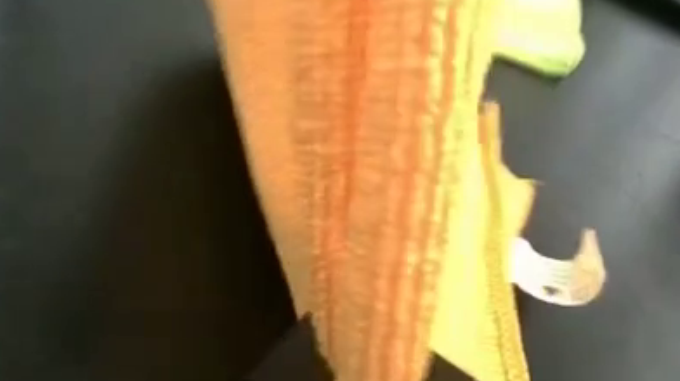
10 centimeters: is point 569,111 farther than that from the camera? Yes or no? Yes.
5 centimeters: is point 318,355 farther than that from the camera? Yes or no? Yes.
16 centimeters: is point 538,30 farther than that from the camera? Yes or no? Yes.
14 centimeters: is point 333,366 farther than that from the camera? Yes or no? No.
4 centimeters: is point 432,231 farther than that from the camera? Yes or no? Yes.
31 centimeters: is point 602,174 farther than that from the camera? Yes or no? No.
